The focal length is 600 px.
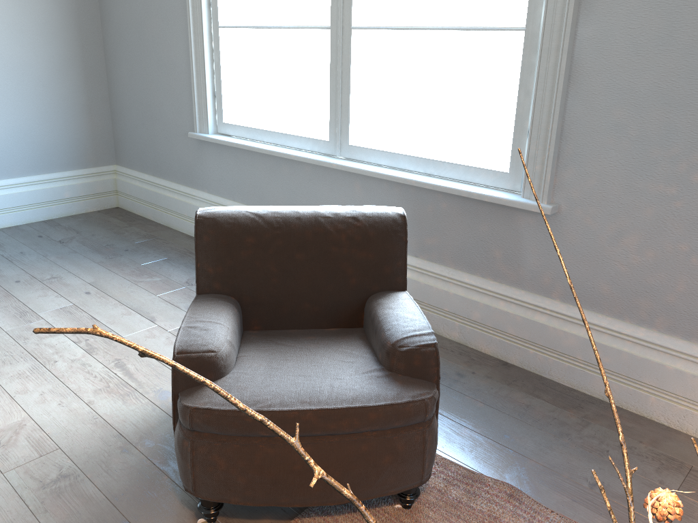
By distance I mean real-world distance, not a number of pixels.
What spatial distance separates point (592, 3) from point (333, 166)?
1494mm

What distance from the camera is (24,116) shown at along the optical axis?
4524 millimetres

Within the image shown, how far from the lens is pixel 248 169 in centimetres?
390

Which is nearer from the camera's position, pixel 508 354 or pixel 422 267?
pixel 508 354

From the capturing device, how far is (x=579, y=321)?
2549 mm

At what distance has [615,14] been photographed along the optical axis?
220 cm

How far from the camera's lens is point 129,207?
506cm

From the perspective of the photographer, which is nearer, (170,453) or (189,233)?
(170,453)

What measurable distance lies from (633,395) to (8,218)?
438cm

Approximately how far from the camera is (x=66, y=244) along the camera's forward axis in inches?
167

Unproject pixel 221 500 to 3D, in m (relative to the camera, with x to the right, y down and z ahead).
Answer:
(-0.36, 0.69, 1.71)

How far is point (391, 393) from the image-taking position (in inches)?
68.2

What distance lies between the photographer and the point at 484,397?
254 centimetres

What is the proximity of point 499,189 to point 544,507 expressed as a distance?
4.55 feet

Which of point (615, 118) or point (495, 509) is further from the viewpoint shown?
point (615, 118)

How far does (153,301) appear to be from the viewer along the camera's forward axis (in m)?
3.37

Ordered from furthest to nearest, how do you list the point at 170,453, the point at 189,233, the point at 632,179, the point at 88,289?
1. the point at 189,233
2. the point at 88,289
3. the point at 632,179
4. the point at 170,453

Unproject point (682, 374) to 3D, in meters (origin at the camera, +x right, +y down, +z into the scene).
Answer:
(1.26, 0.44, 2.29)

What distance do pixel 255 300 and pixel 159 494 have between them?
28.4 inches

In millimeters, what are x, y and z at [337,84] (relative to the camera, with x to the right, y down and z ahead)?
(-60, -926, 3237)

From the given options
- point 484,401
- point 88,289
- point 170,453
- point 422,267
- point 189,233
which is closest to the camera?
point 170,453

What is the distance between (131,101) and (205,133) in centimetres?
102

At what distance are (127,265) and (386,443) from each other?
8.90ft
